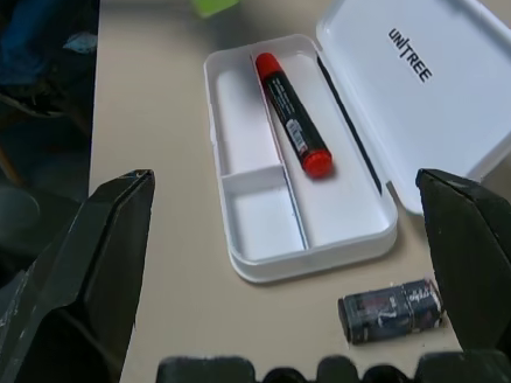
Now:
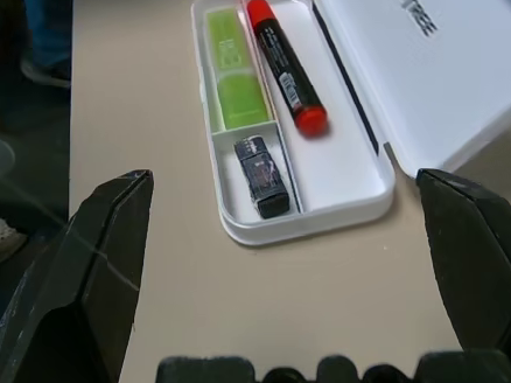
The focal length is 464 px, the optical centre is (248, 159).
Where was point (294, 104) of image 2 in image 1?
[300, 148]
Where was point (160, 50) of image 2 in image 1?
[175, 103]
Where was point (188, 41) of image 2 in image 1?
[201, 94]
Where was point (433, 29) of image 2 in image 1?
[428, 75]
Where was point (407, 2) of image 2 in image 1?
[404, 52]
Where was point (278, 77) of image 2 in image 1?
[285, 124]
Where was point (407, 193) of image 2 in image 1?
[411, 229]
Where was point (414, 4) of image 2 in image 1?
[411, 53]
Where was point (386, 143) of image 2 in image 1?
[388, 181]
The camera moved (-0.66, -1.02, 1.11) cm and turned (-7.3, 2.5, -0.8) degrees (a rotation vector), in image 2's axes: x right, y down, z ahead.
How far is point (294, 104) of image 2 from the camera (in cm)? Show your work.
Match in image 1: (300, 148)
Lens distortion: small
Corrected for the turn = (300, 148) rotated by (7.3, -2.5, 0.8) degrees = (281, 89)
Disparity in y = 89 - 104 = -15 px
Pixels from centre = 89 - 159 = -70 px
Depth = (focal length · move down - pixels from centre · move ahead) / disparity = (464 · (-1.02) - (-70) · 1.11) / (-15) = (-473.28 - (-77.7)) / (-15) = -395.58 / (-15) = 26.4 cm
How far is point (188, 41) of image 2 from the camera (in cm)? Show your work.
Match in image 1: (201, 94)
Lens distortion: small
Corrected for the turn = (201, 94) rotated by (7.3, -2.5, 0.8) degrees = (180, 31)
Disparity in y = 31 - 41 = -10 px
Pixels from centre = 31 - 159 = -128 px
Depth = (focal length · move down - pixels from centre · move ahead) / disparity = (464 · (-1.02) - (-128) · 1.11) / (-10) = (-473.28 - (-142.08)) / (-10) = -331.2 / (-10) = 33.1 cm
